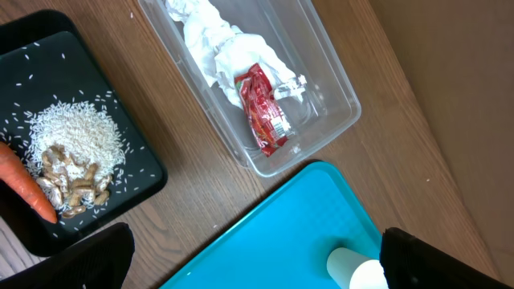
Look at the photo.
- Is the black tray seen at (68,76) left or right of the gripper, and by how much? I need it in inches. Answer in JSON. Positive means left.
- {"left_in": 10.3}
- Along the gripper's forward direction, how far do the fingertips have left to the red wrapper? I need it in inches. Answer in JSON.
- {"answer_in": 11.8}
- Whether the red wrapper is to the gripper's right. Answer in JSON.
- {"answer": true}
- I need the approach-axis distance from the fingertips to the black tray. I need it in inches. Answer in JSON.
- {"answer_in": 11.5}
